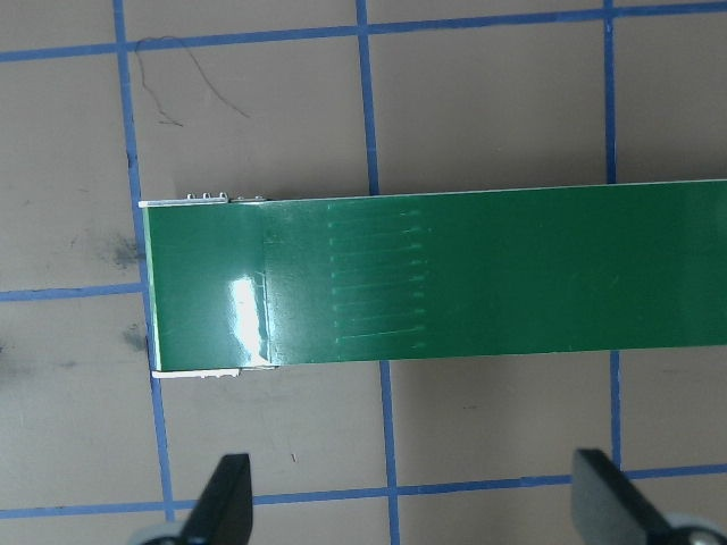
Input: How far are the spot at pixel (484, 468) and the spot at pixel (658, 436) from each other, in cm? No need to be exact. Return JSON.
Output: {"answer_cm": 19}
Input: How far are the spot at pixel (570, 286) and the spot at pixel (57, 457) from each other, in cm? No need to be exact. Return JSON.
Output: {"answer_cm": 55}
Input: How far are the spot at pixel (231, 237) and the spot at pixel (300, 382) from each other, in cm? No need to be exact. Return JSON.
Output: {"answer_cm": 18}
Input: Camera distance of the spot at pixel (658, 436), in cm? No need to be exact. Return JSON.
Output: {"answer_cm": 56}
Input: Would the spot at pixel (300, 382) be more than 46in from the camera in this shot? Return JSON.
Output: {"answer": false}
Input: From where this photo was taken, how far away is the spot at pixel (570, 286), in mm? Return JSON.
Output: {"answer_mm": 470}
